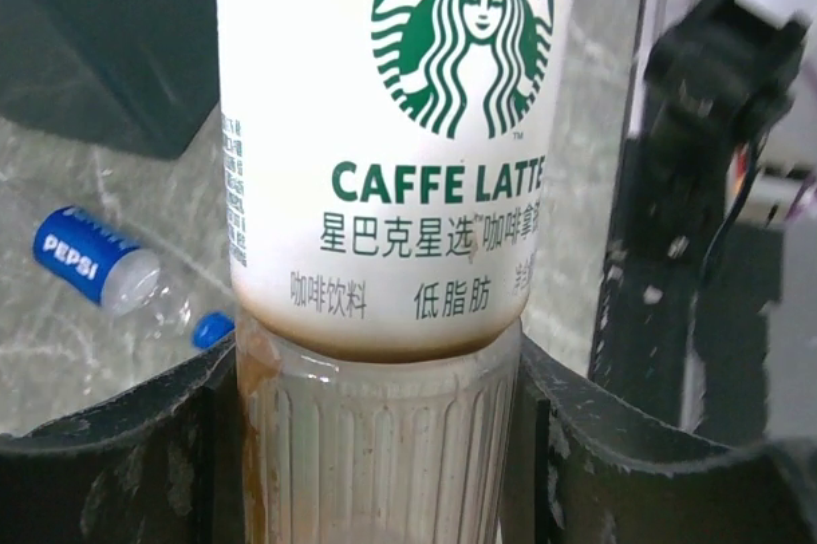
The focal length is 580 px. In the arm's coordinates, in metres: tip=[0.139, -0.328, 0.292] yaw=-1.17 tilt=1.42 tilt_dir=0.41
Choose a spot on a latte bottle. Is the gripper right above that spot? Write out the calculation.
Latte bottle: pixel (394, 26)
Spot straight below the gripper: (383, 322)
Error right in the image ≈ 0.014 m
Error up in the image ≈ -0.011 m (as if seen from straight overhead; perspective puts the point's pixel above the landing spot)
Image right, in the arm's axes = (cos(yaw), sin(yaw)) = (cos(-1.17), sin(-1.17)) = (0.390, -0.921)
Image up, in the arm's axes = (-sin(yaw), cos(yaw)) = (0.921, 0.390)
Move = error right × image right + error up × image up = 0.014 × (0.390, -0.921) + (-0.011) × (0.921, 0.390) = (-0.005, -0.017) m
New position = tip + move = (0.139, -0.328) + (-0.005, -0.017) = (0.134, -0.345) m
Length of the move = √((-0.005)² + (-0.017)²) = 0.018 m
Lined up (within 0.02 m)? 0.018 < 0.02, so yes
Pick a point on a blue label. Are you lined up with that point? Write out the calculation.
Blue label: pixel (79, 247)
Spot straight below the gripper: (383, 322)
Error right in the image ≈ -0.259 m
Error up in the image ≈ 0.160 m
Image right, in the arm's axes = (cos(yaw), sin(yaw)) = (cos(-1.17), sin(-1.17)) = (0.390, -0.921)
Image up, in the arm's axes = (-sin(yaw), cos(yaw)) = (0.921, 0.390)
Move = error right × image right + error up × image up = -0.259 × (0.390, -0.921) + 0.160 × (0.921, 0.390) = (0.046, 0.301) m
New position = tip + move = (0.139, -0.328) + (0.046, 0.301) = (0.185, -0.027) m
Length of the move = √(0.046² + 0.301²) = 0.304 m
Lined up (within 0.02 m)? 0.304 ≥ 0.02, so no
